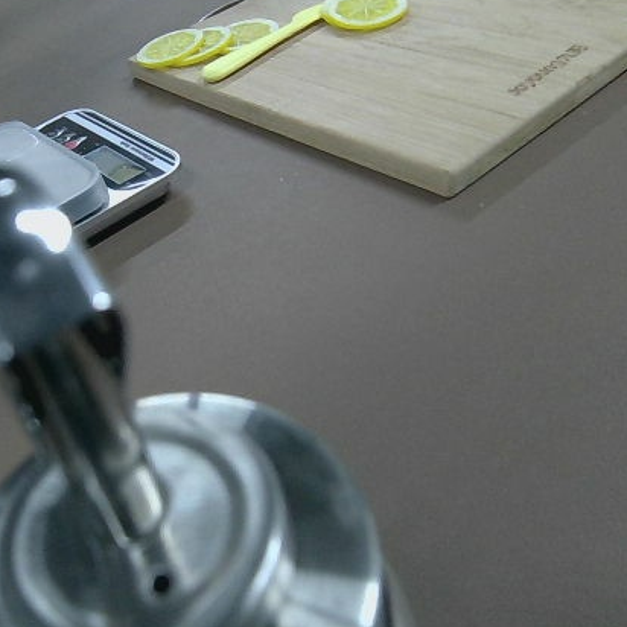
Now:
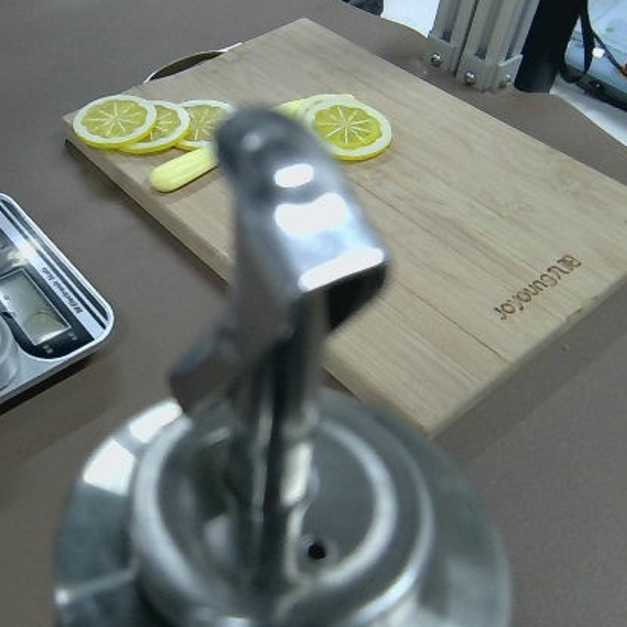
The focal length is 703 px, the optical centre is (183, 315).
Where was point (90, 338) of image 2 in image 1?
[162, 172]
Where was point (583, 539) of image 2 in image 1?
[608, 226]
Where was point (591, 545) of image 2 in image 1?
[616, 229]
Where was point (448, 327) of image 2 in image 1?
[467, 110]
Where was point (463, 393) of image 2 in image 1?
[483, 145]
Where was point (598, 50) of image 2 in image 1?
out of view
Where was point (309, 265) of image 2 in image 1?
moved
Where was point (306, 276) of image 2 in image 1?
moved
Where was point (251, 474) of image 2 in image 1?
on the gripper
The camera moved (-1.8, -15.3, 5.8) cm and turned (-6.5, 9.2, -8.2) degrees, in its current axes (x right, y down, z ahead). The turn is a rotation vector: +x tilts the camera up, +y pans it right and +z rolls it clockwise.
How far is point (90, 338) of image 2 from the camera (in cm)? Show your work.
Match in image 1: (162, 172)
Lens distortion: small
Corrected for the turn = (162, 172) rotated by (6.5, -9.2, 8.2) degrees = (73, 74)
Parallax in y = 74 - 338 = -264 px
Pixels from centre = 74 - 315 = -241 px
Depth = (focal length · move down - pixels from centre · move ahead) / parallax = (703 · (-15.3) - (-241) · 5.8) / (-264) = (-10755.9 - (-1397.8)) / (-264) = -9358.1 / (-264) = 35.4 cm
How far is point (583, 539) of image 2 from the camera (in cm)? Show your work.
Match in image 1: (608, 226)
Lens distortion: small
Corrected for the turn = (608, 226) rotated by (6.5, -9.2, 8.2) degrees = (485, 204)
Parallax in y = 204 - 539 = -335 px
Pixels from centre = 204 - 315 = -111 px
Depth = (focal length · move down - pixels from centre · move ahead) / parallax = (703 · (-15.3) - (-111) · 5.8) / (-335) = (-10755.9 - (-643.8)) / (-335) = -10112.1 / (-335) = 30.2 cm
